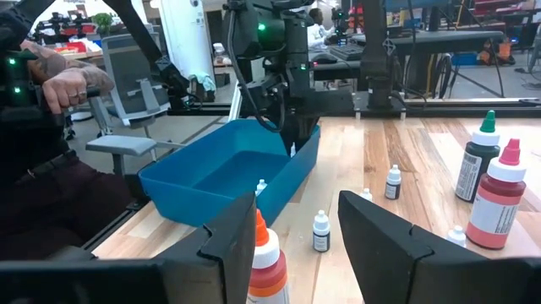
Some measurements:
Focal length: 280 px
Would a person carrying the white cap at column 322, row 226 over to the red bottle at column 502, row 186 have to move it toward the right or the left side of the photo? right
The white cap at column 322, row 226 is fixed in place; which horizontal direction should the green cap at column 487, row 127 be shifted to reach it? left
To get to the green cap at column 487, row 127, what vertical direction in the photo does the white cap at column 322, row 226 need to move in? up
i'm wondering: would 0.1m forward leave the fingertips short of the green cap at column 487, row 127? yes
